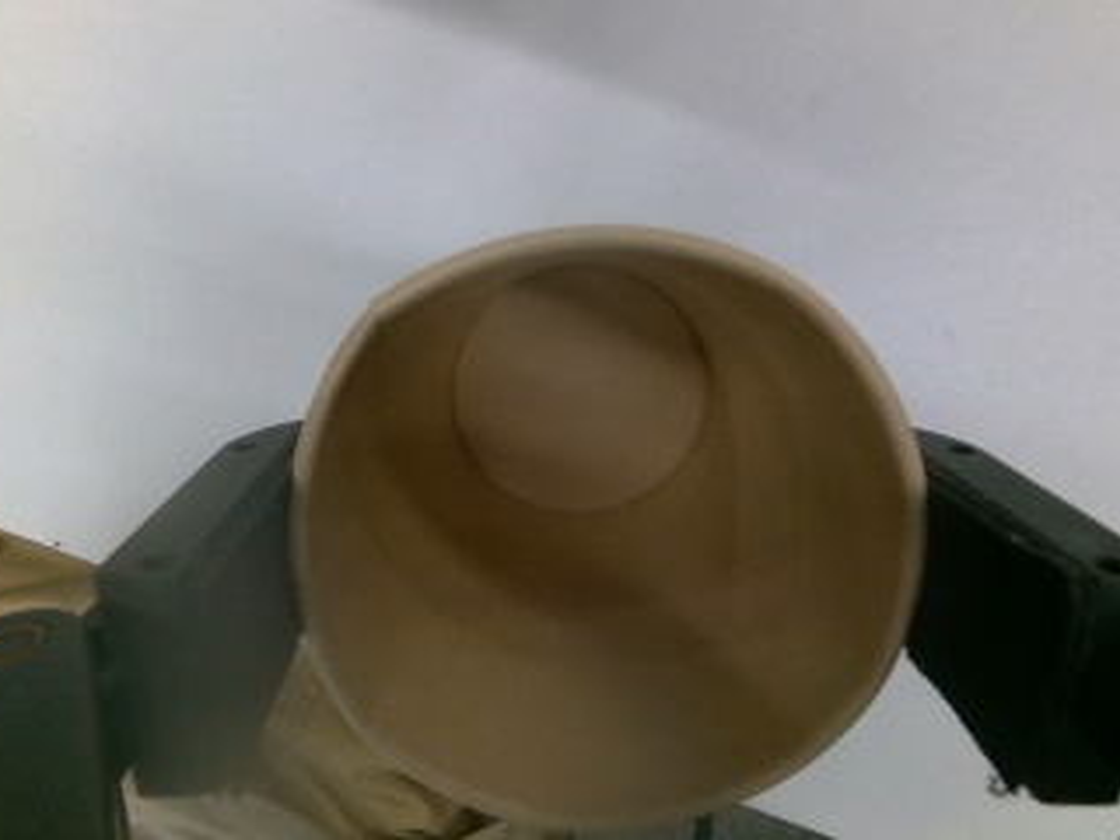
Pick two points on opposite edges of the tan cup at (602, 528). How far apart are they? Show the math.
Real size ≈ 6.9 cm
Edge pixels: (295, 528), (918, 528)
Size in the image = 918 − 295 = 623 px
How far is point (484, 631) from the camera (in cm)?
12.6
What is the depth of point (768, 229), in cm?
22.1
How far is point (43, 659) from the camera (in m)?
0.061
